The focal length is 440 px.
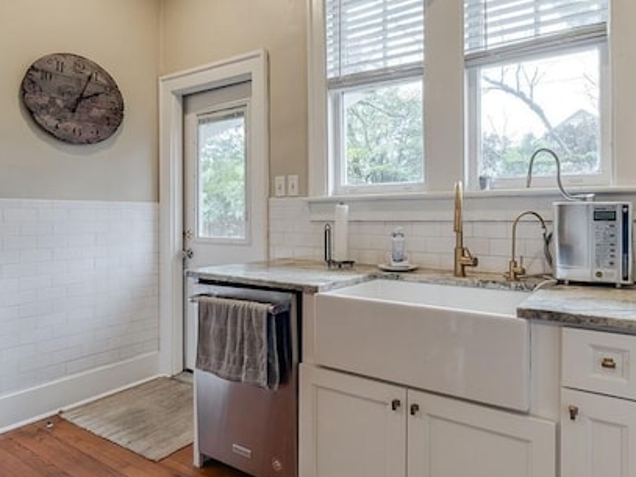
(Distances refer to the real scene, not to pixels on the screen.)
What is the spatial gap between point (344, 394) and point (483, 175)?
1.12 meters

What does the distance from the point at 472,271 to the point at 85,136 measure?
2512mm

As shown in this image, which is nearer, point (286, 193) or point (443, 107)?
point (443, 107)

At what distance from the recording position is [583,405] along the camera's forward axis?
111 cm

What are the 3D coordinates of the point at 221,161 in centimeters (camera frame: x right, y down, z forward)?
(-64, -54, 316)

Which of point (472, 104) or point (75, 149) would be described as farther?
point (75, 149)

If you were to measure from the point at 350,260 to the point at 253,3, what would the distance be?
1751mm

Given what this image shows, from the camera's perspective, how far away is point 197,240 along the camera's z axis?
3307 mm

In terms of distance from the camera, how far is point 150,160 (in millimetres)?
3340

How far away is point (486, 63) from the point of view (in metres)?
1.89

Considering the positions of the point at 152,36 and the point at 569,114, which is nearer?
the point at 569,114

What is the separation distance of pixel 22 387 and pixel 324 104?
233 cm

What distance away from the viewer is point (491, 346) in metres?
1.23

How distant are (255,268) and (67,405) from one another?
1650mm

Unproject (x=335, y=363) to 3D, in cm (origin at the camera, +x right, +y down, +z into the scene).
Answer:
(7, 45, 163)

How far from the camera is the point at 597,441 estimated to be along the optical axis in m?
1.09

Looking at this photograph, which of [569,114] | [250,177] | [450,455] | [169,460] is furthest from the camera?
[250,177]

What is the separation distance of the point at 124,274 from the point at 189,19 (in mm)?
1819

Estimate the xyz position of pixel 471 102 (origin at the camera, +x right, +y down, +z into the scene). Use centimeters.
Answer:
(73, -64, 197)

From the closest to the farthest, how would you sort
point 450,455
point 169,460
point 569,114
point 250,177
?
point 450,455
point 569,114
point 169,460
point 250,177

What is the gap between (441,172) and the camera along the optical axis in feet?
6.62

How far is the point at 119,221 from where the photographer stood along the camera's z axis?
10.5ft

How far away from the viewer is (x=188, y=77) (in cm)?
316
